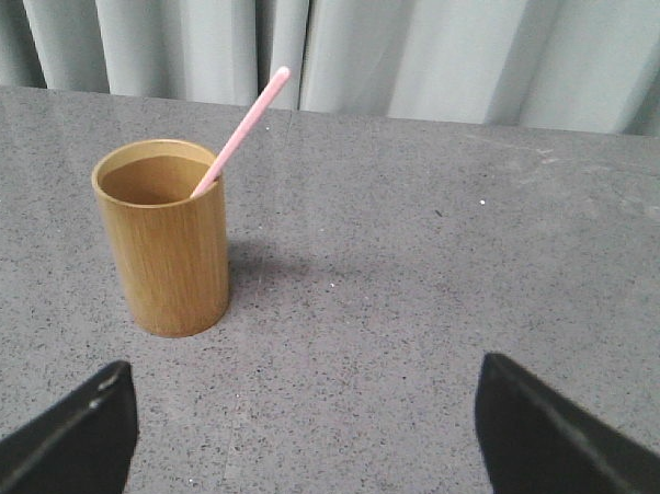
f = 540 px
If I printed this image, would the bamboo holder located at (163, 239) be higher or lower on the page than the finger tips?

higher

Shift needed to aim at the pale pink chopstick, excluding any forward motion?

4.2 cm left and 2.6 cm up

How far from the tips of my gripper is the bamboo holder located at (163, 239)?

about 24.9 cm

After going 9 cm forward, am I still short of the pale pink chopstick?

yes

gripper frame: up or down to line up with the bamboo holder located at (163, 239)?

down

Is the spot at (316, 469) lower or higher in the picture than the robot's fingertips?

lower

